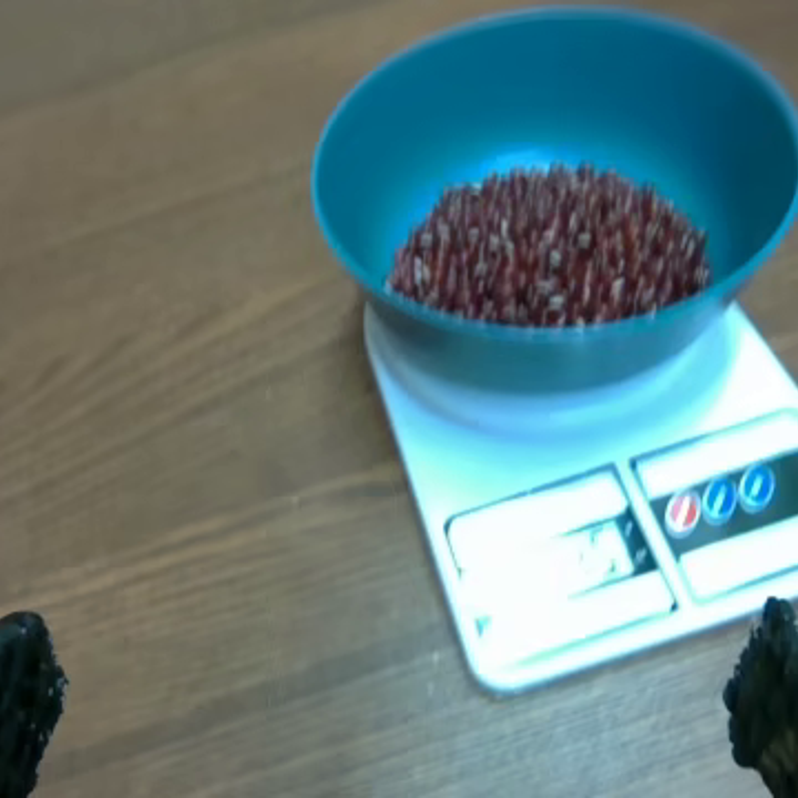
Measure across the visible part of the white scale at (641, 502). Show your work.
Actual size: about 15.2 cm
Opposite edges: (420, 508), (795, 385)
Size in pixels = sqrt((795 - 420)^2 + (508 - 385)^2) = 395 px
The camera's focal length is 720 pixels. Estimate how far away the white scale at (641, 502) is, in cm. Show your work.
Depth = focal length * actual size / size in pixels = 720 * 15.2 / 395 = 27.7 cm
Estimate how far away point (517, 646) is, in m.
0.246
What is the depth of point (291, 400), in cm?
33.5
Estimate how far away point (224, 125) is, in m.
0.463
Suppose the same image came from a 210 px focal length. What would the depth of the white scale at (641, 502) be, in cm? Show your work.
Depth = focal length * actual size / size in pixels = 210 * 15.2 / 395 = 8.1 cm
